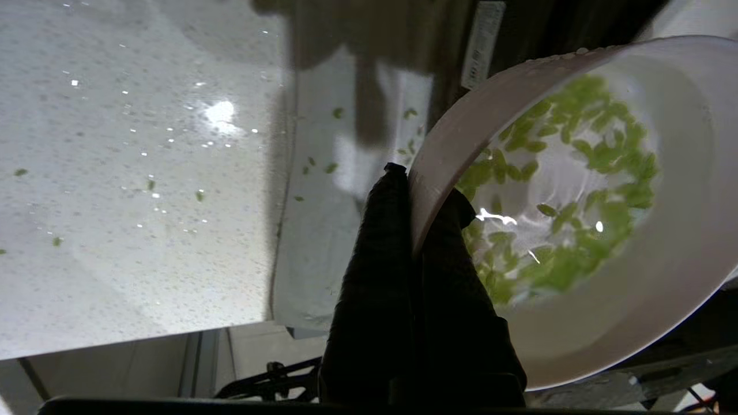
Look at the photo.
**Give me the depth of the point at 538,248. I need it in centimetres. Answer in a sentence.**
Measured from the camera, the point at 538,248 is 15.8 centimetres away.

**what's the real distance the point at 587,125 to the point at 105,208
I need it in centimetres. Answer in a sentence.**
Measured point to point, the point at 587,125 and the point at 105,208 are 32.9 centimetres apart.

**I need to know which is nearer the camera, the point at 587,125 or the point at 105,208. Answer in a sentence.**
Comparing the point at 587,125 and the point at 105,208, the smaller distance from the camera belongs to the point at 587,125.

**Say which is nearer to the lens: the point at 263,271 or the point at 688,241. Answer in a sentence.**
In the comparison between the point at 263,271 and the point at 688,241, the closer to the camera is the point at 688,241.

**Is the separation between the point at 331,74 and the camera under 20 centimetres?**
No

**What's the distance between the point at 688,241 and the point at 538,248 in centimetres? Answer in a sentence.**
Measured in 3D, the distance from the point at 688,241 to the point at 538,248 is 5.4 centimetres.

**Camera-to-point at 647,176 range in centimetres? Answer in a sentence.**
From where the picture was taken, the point at 647,176 is about 14.4 centimetres away.

